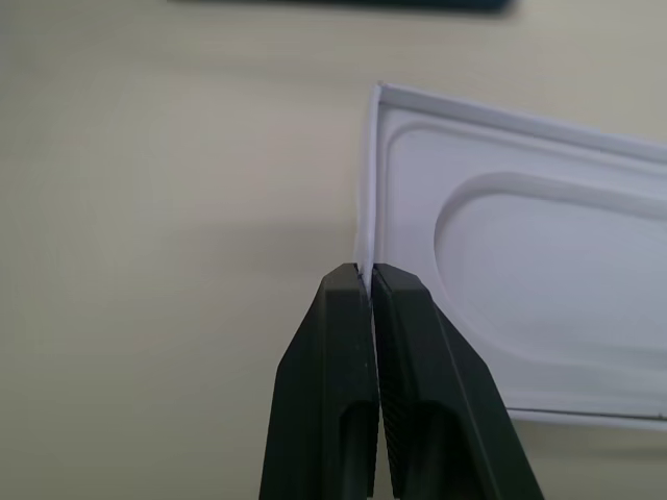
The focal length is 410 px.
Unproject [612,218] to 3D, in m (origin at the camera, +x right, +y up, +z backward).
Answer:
(0.091, 0.010, -0.130)

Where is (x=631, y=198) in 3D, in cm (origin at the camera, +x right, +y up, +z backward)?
(9.8, 1.7, -13.2)

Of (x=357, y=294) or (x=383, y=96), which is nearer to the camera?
(x=357, y=294)

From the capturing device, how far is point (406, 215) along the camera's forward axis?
4.36 inches

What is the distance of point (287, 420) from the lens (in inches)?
2.33

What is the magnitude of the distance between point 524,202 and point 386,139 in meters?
0.047

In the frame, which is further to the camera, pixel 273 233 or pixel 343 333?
pixel 273 233

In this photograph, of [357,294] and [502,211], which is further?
[502,211]

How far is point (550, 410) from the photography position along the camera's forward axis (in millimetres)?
93

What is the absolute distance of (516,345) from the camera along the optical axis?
0.102m

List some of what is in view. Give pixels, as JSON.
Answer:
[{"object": "thin white moulded card", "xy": [532, 291]}]

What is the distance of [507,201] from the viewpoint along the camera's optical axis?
0.123 metres

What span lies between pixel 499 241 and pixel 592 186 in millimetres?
41

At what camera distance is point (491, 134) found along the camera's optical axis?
0.127m

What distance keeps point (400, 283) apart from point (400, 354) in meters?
0.018

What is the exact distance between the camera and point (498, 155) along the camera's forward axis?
0.126 m

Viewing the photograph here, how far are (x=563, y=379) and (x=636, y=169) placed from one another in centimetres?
8.5

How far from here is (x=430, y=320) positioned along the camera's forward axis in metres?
0.069
